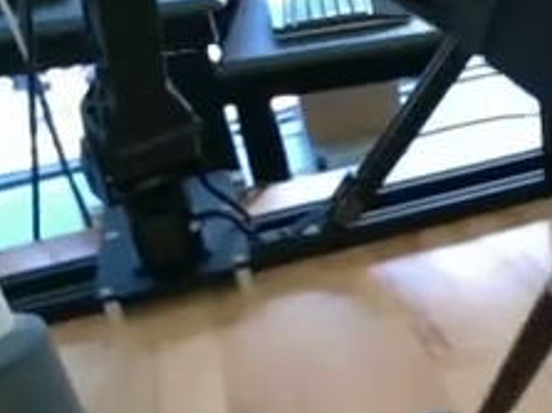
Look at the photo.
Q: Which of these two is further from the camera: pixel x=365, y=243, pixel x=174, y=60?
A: pixel x=174, y=60
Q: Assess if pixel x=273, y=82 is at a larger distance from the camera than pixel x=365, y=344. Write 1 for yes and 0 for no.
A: 1
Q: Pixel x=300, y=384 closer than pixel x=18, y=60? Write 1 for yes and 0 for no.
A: 1
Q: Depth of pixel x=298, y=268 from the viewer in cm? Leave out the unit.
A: 70.9
